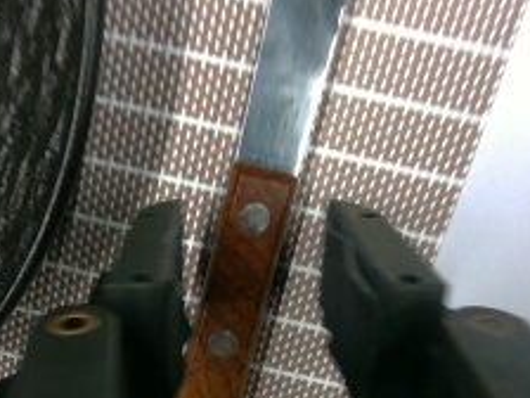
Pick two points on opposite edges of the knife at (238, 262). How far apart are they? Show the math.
Actual size ≈ 1.3 cm
Opposite edges: (211, 256), (273, 272)
Size in the image = sqrt((273 - 211)^2 + (272 - 256)^2) = 64 px
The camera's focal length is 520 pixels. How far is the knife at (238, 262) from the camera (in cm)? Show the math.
Distance from the camera = focal length * actual size / size in the image = 520 * 1.3 / 64 = 10.6 cm
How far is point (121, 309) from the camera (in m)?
0.08
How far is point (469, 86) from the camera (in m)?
0.10
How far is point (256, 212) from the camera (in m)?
0.11
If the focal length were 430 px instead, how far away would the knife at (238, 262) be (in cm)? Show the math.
Distance from the camera = focal length * actual size / size in the image = 430 * 1.3 / 64 = 8.7 cm
